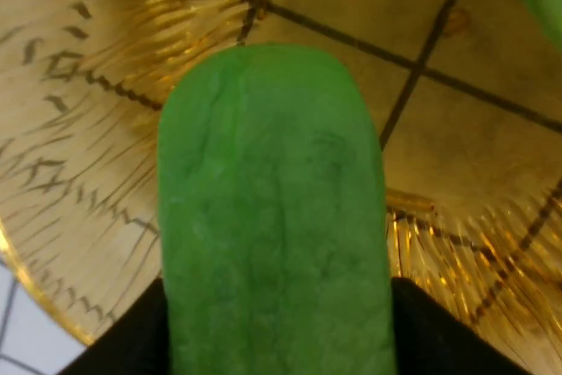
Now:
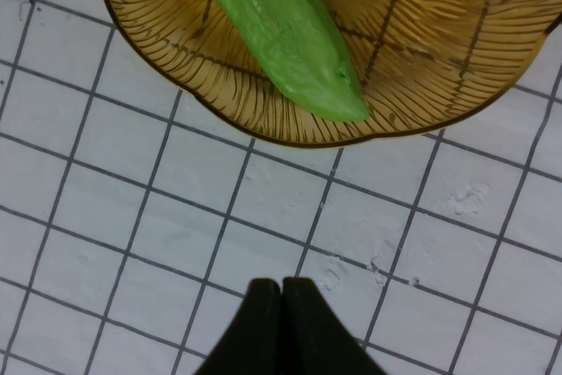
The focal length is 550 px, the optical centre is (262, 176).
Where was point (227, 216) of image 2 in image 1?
out of view
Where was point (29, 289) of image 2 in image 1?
out of view
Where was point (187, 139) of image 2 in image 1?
hidden
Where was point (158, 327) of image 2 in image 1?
out of view
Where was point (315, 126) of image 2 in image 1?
out of view
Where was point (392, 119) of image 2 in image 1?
out of view
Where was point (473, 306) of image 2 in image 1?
out of view
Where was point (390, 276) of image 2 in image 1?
out of view
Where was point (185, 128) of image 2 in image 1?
hidden
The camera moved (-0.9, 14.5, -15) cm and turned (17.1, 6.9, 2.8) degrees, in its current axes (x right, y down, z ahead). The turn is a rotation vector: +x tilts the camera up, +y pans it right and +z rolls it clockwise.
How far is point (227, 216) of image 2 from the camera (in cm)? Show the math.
Same point in image 1: out of view, so can't triangulate
Depth ≈ 31.7 cm
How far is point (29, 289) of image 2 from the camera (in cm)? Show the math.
Same point in image 1: out of view, so can't triangulate
Depth ≈ 33.0 cm
